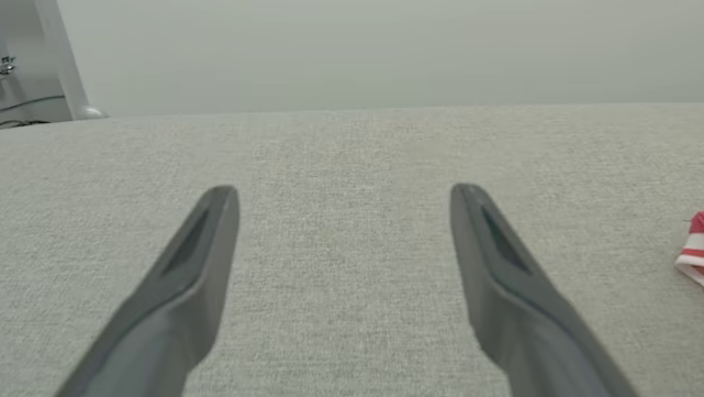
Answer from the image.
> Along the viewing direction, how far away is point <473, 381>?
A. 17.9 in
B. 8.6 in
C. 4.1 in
B
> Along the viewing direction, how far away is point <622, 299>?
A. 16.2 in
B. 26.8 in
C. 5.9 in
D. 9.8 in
D
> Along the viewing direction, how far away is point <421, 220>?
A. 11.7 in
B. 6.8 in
A
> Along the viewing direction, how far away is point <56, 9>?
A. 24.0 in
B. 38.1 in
A
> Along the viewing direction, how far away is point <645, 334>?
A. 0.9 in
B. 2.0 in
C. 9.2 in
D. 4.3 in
C
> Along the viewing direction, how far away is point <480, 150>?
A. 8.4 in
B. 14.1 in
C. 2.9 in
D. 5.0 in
B
